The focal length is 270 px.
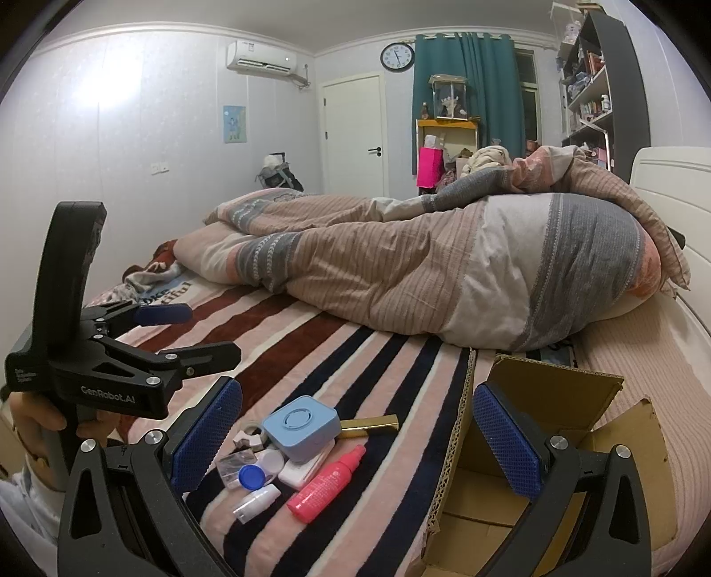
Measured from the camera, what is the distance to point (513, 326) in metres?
0.418

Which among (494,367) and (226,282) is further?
(226,282)

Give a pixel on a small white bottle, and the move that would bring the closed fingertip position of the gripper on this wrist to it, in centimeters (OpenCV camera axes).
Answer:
[255,501], offset (-10.8, 17.7, 9.4)

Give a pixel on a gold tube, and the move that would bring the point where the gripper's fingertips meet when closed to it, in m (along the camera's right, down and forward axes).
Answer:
[368, 426], offset (0.017, 0.122, 0.199)

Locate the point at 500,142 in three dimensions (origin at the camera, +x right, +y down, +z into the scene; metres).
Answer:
(1.446, -1.600, 2.096)

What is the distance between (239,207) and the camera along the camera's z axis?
0.788m

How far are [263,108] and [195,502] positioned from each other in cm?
325.7

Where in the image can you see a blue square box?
(298, 428)

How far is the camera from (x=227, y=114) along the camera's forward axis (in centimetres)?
198.2

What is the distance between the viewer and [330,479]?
247 millimetres

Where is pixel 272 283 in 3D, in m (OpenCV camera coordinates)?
(-0.200, -0.048, 0.644)

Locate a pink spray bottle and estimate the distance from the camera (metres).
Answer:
(327, 484), 0.243 metres

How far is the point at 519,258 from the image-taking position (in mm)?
392

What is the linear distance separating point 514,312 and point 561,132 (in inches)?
111.75

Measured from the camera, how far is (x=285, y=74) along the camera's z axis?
7.504ft

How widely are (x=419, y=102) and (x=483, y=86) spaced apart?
0.740 m

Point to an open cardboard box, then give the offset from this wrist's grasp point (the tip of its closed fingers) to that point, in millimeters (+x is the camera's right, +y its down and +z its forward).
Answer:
(555,392), offset (170, 40, 48)

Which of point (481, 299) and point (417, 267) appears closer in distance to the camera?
point (481, 299)

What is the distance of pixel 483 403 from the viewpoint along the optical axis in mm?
100

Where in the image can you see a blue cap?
[252, 476]

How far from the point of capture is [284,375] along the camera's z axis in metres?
0.433

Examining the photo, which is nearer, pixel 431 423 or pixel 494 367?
pixel 494 367

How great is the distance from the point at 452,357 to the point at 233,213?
75.2cm
